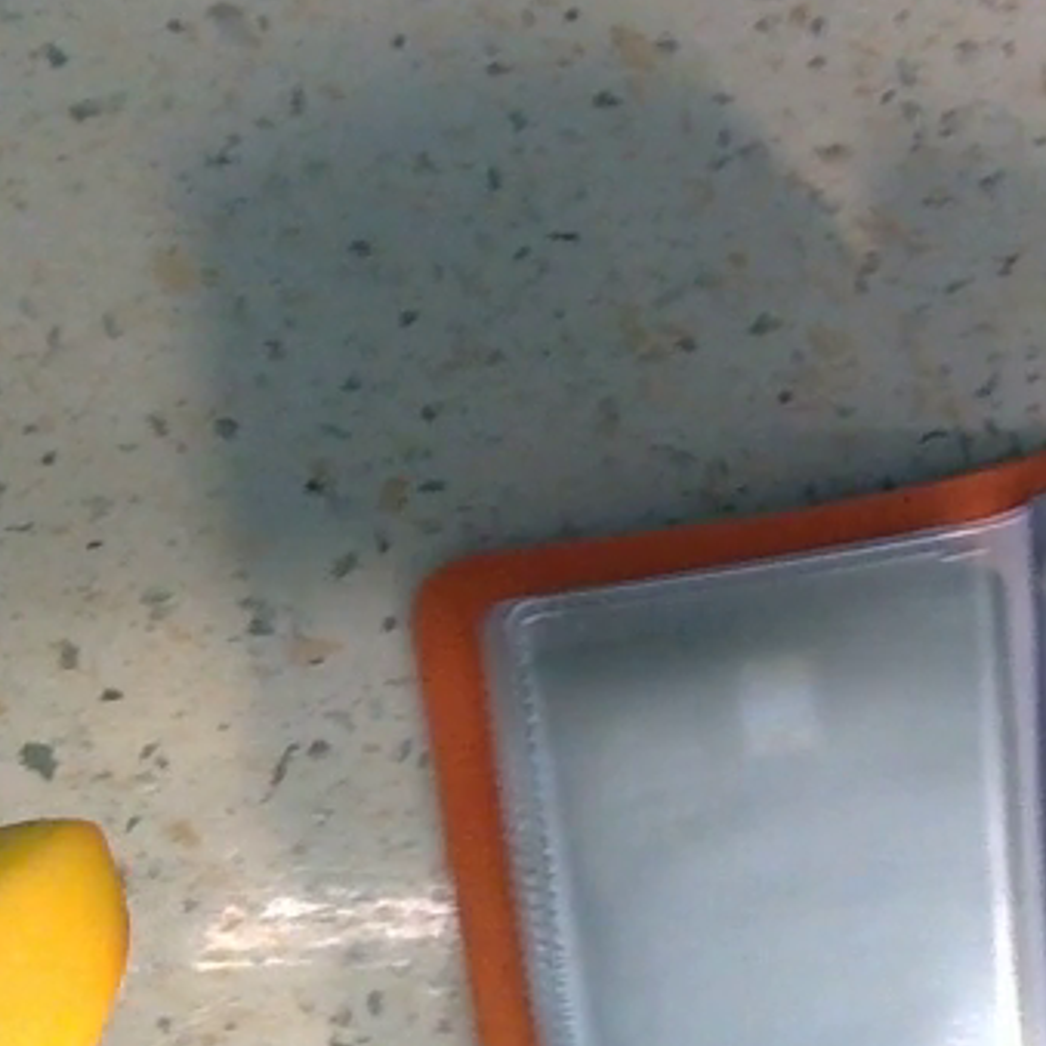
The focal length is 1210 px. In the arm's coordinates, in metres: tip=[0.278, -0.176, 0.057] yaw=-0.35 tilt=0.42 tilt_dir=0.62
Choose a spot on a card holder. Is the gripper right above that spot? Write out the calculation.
Card holder: at (942, 797)
Going straight down, the gripper lands at: (621, 716)
Offset right in the image ≈ 0.037 m
Offset up in the image ≈ -0.012 m
Image right, in the arm's axes = (cos(yaw), sin(yaw)) = (cos(-0.35), sin(-0.35)) = (0.939, -0.343)
Image up, in the arm's axes = (-sin(yaw), cos(yaw)) = (0.343, 0.939)
Move = offset right * image right + offset up * image up = 0.037 * (0.939, -0.343) + (-0.012) * (0.343, 0.939) = (0.031, -0.024) m
New position = tip + move = (0.278, -0.176) + (0.031, -0.024) = (0.309, -0.200) m
Length of the move = sqrt(0.031^2 + (-0.024)^2) = 0.039 m
Lined up (within 0.02 m)? 0.039 >= 0.02, so no
